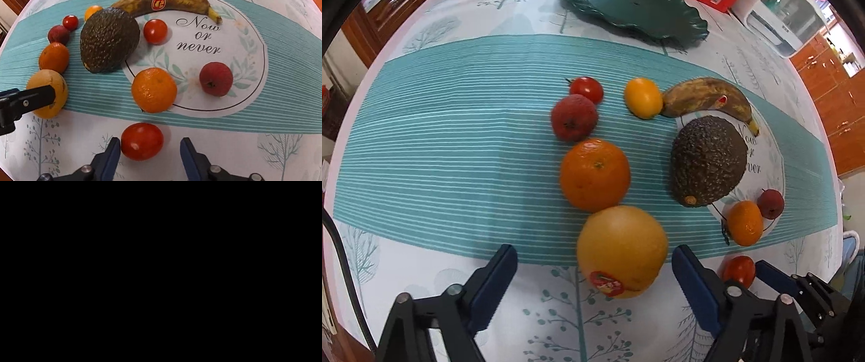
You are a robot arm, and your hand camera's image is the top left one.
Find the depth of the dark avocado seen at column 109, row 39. 11.5 centimeters
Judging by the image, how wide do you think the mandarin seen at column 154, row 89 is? 3.8 centimeters
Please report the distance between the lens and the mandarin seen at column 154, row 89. 11.6 centimeters
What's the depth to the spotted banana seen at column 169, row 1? 15.7 centimeters
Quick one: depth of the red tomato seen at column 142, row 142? 11.4 centimeters
